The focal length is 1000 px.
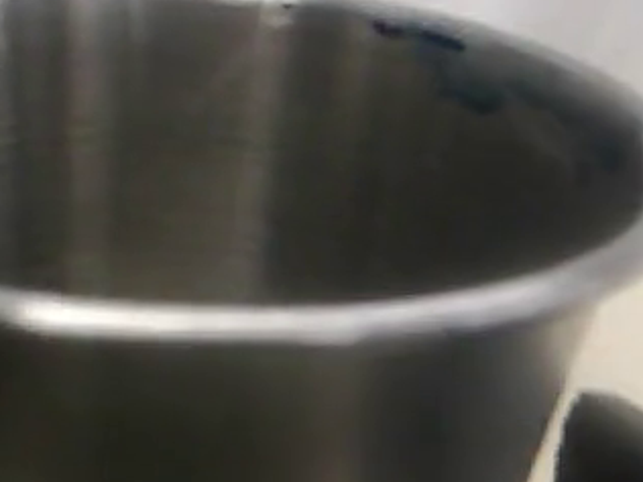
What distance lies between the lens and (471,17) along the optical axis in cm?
41.5

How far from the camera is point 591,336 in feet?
1.01

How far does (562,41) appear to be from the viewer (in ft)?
1.49

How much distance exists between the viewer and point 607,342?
0.30 meters

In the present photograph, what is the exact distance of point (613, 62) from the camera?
479mm
